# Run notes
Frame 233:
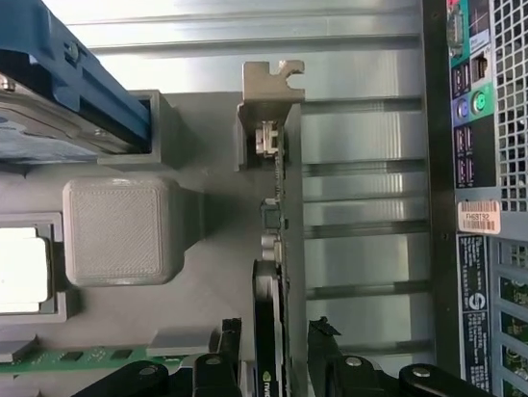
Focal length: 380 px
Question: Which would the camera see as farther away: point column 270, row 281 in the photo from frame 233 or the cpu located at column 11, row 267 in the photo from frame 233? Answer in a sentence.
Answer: That would be the cpu located at column 11, row 267 in the photo from frame 233.

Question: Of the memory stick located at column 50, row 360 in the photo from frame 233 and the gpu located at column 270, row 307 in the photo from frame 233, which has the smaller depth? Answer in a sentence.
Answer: The gpu is closer to the camera.

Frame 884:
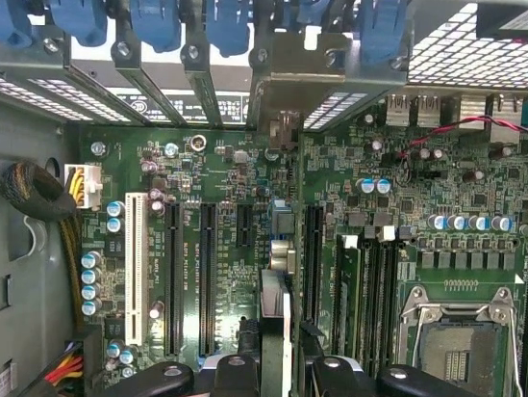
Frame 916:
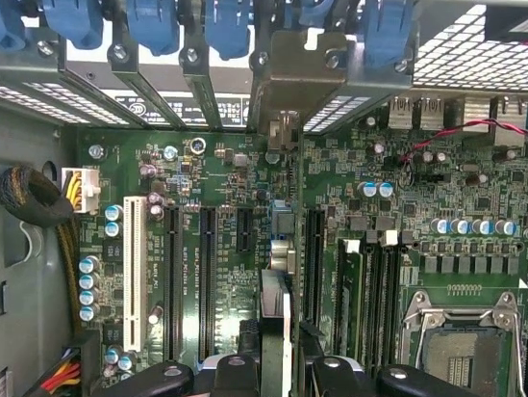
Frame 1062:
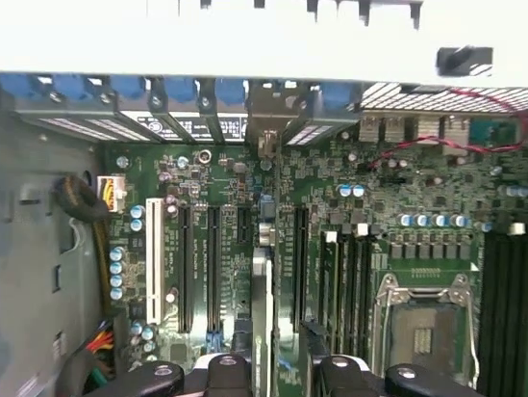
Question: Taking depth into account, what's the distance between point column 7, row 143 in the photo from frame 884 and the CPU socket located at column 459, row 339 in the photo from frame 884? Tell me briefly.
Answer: Around 26.8cm.

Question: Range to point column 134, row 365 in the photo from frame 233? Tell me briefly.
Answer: 9.7cm, roughly.

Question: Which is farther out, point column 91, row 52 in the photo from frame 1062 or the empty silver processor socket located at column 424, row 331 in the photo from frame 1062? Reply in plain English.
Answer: The empty silver processor socket located at column 424, row 331 in the photo from frame 1062, by depth.

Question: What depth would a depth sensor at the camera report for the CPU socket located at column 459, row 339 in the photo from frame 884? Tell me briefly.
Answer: Roughly 23.3cm from the viewpoint.

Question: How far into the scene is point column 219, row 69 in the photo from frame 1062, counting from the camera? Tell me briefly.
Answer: 11.8cm.

